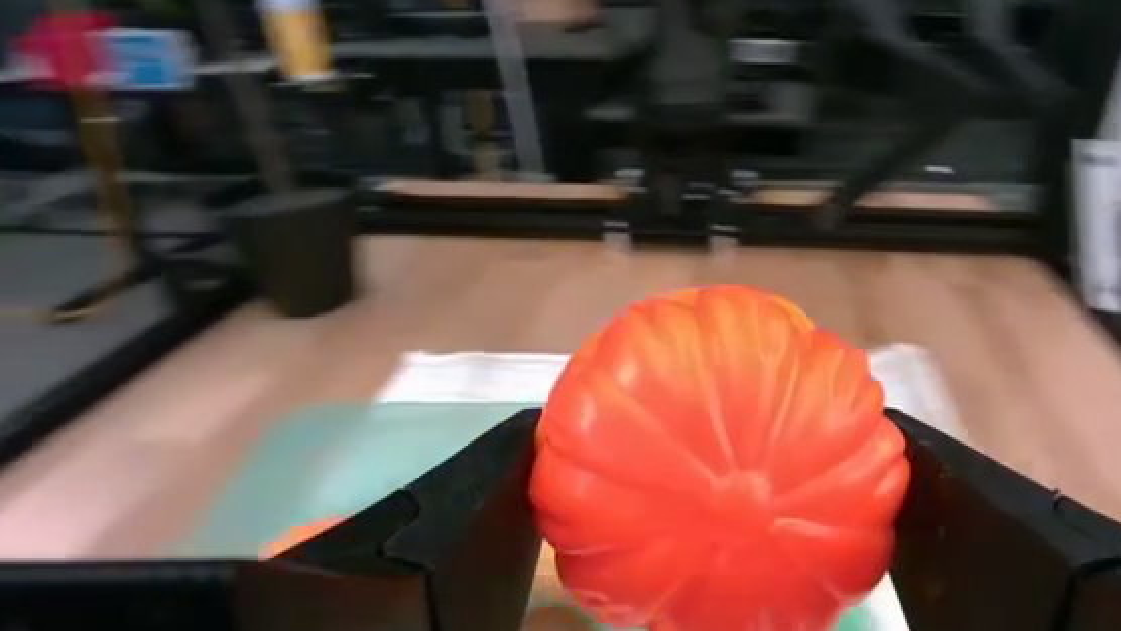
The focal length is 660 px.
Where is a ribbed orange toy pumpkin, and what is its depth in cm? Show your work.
Position in the image: (718, 484)
Endpoints: (631, 626), (811, 325)
Apparent size = sqrt((811 - 631)**2 + (626 - 325)**2) = 351 px
True size ~ 4.2 cm
Distance from the camera = focal length * true size / apparent size = 660 * 4.2 / 351 = 7.9 cm
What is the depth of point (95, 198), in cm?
313.3
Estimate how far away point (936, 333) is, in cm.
51.1
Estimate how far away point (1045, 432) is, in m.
0.403
